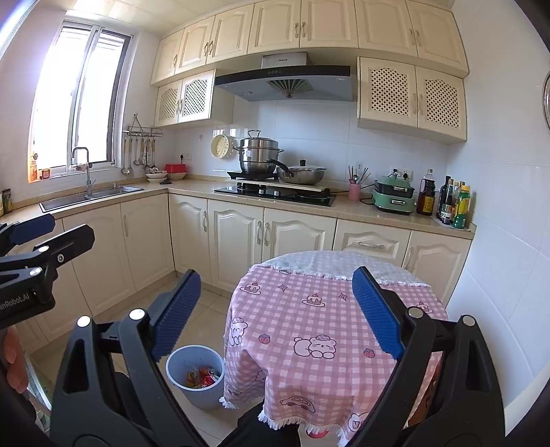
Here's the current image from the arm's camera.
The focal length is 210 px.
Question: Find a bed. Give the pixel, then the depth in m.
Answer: No bed in view, so I can't say.

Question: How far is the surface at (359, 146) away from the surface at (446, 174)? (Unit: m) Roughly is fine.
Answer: Around 0.7 metres.

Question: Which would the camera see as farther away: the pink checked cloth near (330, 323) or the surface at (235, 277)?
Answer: The surface at (235, 277).

